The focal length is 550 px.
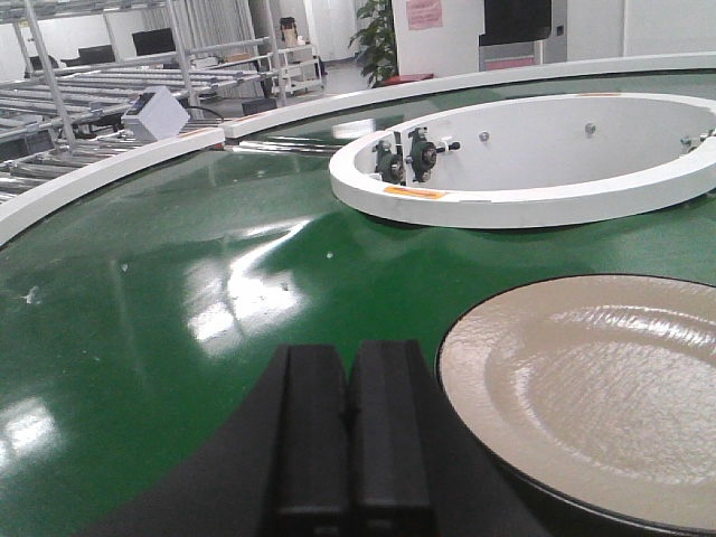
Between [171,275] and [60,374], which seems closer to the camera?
[60,374]

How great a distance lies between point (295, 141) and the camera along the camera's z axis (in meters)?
1.234

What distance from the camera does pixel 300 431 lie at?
0.302 feet

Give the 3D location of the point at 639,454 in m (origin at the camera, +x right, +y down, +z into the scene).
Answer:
(0.147, 0.107, 0.281)

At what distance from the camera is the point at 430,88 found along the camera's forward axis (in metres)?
1.582

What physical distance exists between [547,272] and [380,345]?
1.421ft

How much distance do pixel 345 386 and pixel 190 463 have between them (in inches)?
1.31

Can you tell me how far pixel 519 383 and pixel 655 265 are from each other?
0.753ft

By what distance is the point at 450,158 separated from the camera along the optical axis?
109.8 centimetres

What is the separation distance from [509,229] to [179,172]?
730mm

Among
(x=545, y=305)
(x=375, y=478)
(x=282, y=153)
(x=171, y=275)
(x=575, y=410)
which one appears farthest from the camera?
(x=282, y=153)

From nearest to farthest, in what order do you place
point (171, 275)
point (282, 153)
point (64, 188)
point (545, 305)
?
point (545, 305) → point (171, 275) → point (64, 188) → point (282, 153)

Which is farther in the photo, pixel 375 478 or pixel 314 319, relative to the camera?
pixel 314 319

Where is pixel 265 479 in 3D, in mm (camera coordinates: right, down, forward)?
(-11, 32, 75)

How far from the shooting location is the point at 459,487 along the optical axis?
0.252 feet

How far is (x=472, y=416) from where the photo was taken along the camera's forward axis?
30.1cm

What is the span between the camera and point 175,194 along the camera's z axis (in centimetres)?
96.8

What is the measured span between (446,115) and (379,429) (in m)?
1.054

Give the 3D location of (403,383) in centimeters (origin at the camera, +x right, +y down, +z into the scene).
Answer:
(1.0, 2.6, 10.1)

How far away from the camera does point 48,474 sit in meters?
0.357

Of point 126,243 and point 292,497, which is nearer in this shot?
point 292,497

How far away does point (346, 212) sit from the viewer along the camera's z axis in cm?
75.0

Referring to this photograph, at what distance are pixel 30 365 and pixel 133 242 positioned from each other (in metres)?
0.290
